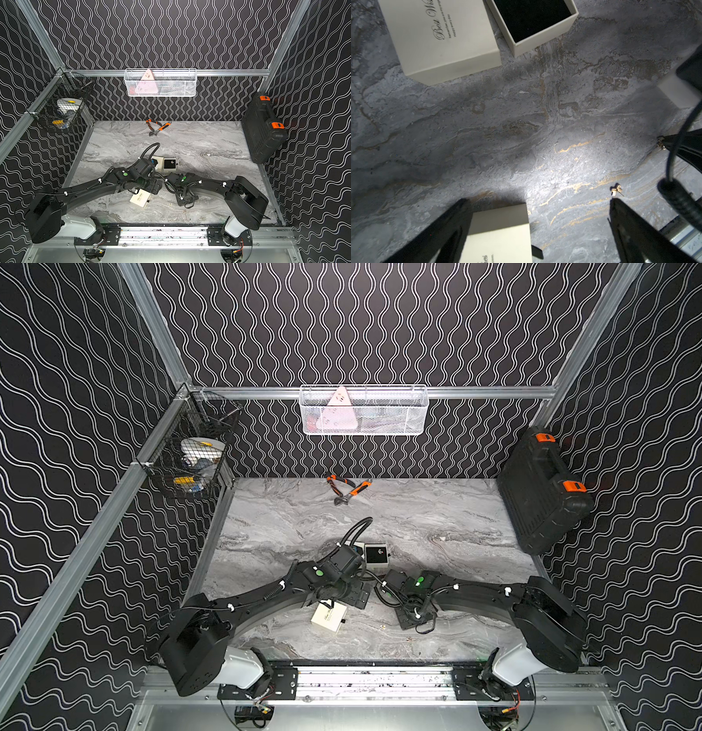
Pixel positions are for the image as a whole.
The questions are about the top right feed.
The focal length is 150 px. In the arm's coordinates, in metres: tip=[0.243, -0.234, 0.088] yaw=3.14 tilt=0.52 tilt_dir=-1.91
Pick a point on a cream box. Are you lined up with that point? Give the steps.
Cream box: at (497, 234)
Spot straight below the gripper: (528, 172)
Error right in the picture ~ -0.032 m
Error up in the picture ~ -0.043 m
Picture right, in the arm's axes = (cos(yaw), sin(yaw)) = (cos(3.14), sin(3.14)) = (-1.000, 0.002)
Picture up, in the arm's axes = (-sin(yaw), cos(yaw)) = (-0.002, -1.000)
Move = error right * picture right + error up * picture up = -0.032 * (-1.000, 0.002) + (-0.043) * (-0.002, -1.000) = (0.032, 0.043) m
Goal = tip + move = (0.243, -0.234) + (0.032, 0.043) = (0.275, -0.191) m
Length of the move = sqrt(0.032**2 + 0.043**2) = 0.054 m
Lined up (within 0.02 m)? 0.054 >= 0.02, so no
